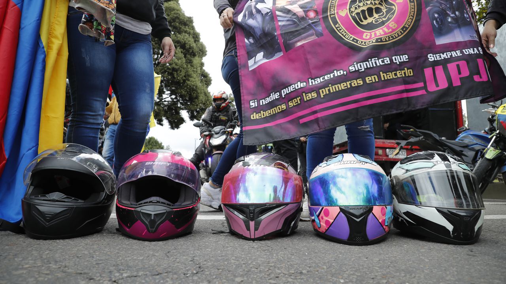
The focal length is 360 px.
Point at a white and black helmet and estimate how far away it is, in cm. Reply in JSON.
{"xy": [437, 197], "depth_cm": 101.9}
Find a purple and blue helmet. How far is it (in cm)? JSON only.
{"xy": [350, 200], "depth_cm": 100.7}
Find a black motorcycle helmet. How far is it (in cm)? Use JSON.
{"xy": [68, 193], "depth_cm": 111.8}
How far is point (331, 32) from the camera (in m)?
1.270
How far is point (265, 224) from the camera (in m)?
1.047
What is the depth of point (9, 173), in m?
1.128
